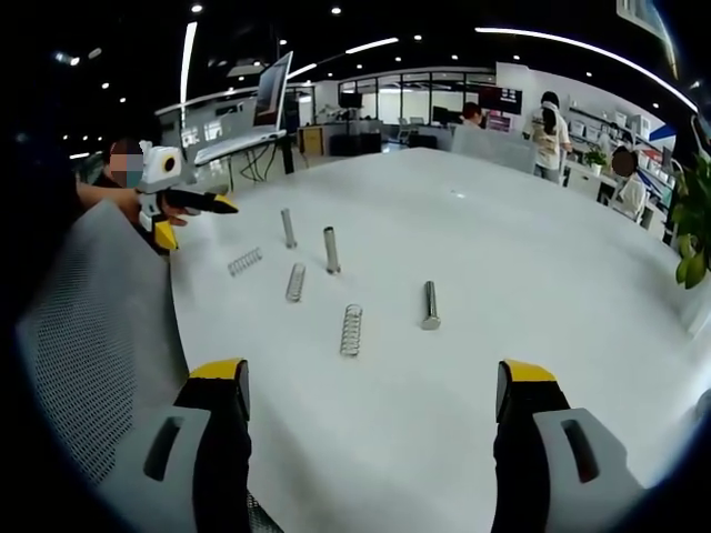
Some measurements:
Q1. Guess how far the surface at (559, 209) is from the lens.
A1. Around 49.2 cm

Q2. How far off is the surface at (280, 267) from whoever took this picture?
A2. Around 30.0 cm

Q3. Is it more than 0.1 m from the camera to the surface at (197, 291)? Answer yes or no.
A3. Yes

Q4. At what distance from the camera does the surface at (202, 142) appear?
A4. Around 388.6 cm

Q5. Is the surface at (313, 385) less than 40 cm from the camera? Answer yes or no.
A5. Yes

